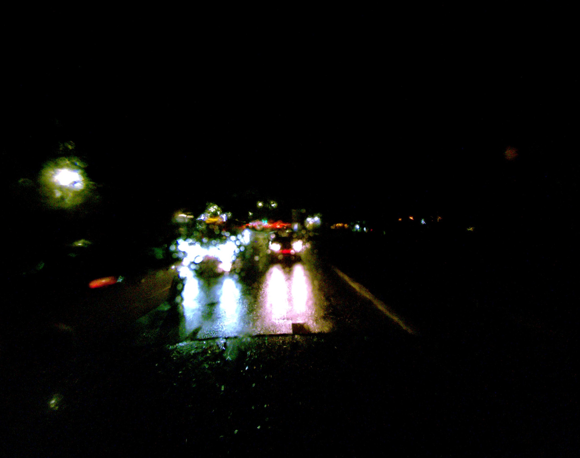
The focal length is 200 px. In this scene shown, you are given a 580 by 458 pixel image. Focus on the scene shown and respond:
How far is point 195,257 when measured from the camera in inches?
315

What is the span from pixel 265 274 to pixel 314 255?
443 centimetres

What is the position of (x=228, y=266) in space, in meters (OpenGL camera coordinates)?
(-2.58, -1.46, -8.36)

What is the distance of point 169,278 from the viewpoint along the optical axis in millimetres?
4032

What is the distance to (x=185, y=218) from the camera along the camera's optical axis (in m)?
23.7

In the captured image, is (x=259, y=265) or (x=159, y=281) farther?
(x=259, y=265)

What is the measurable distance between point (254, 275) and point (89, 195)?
40.2ft

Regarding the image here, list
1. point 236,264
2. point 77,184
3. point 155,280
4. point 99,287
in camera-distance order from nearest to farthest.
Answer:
point 99,287 < point 155,280 < point 236,264 < point 77,184

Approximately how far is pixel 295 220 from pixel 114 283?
39521 millimetres

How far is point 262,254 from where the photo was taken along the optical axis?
13.5m

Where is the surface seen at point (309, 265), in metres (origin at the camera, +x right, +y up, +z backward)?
(0.83, -1.52, -9.14)

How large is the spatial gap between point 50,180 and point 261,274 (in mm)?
11842

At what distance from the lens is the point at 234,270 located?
8.72m

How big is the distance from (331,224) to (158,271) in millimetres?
72266

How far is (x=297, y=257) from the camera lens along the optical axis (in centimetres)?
1027

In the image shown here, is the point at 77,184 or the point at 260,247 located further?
the point at 260,247

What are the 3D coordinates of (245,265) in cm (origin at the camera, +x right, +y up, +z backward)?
(-216, -162, -962)

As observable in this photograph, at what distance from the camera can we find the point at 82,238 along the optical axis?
11.7 m

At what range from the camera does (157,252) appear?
4.10 m

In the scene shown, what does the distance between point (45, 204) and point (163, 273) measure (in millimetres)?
11524

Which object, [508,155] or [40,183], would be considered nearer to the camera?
[508,155]

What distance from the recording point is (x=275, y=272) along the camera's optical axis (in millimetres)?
8079

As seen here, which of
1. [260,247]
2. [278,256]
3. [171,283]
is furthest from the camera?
[260,247]
